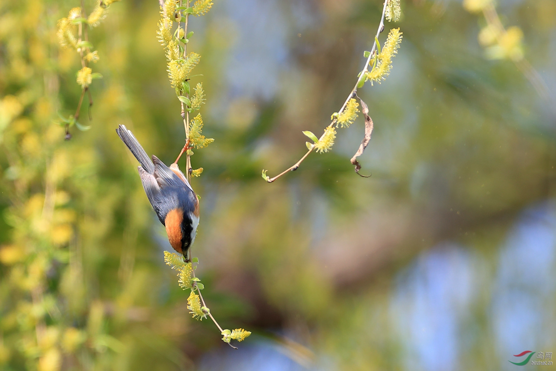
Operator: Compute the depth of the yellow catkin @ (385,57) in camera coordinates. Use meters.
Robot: 0.437m.
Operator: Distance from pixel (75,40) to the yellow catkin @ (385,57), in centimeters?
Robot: 22.9cm.
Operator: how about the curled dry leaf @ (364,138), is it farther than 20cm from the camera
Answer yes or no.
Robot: Yes.
